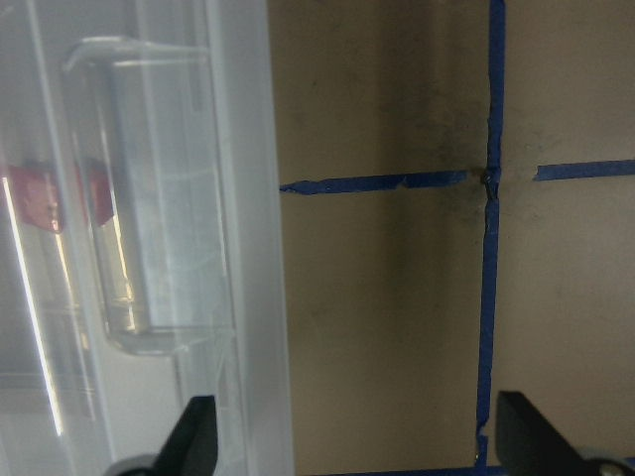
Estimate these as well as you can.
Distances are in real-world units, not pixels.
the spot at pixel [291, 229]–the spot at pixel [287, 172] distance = 3.9cm
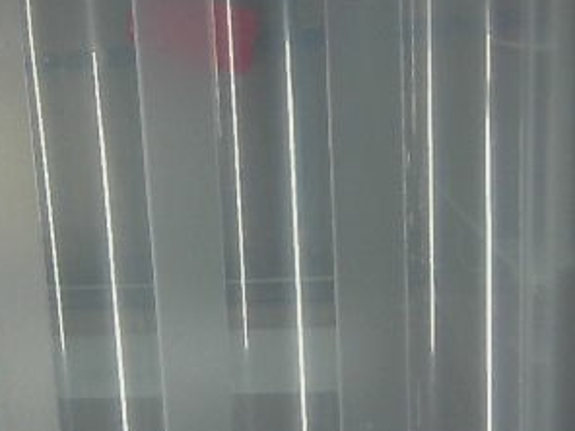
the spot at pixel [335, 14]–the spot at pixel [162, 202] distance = 8.7cm
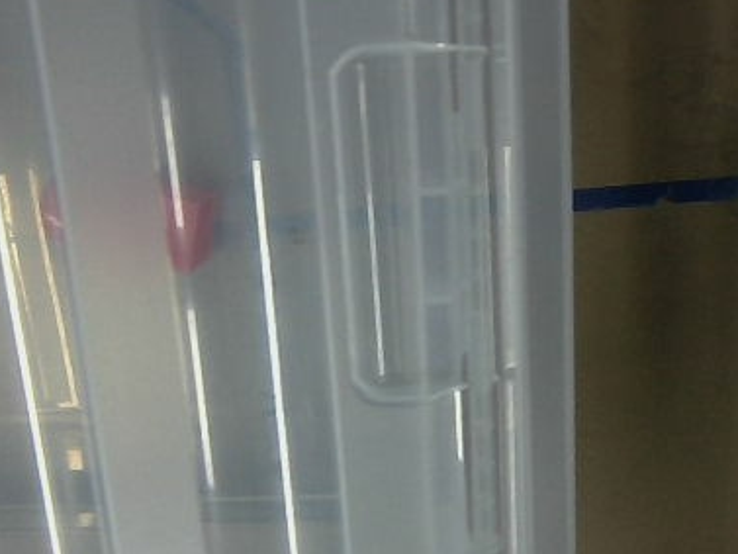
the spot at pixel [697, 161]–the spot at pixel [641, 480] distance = 15.1cm
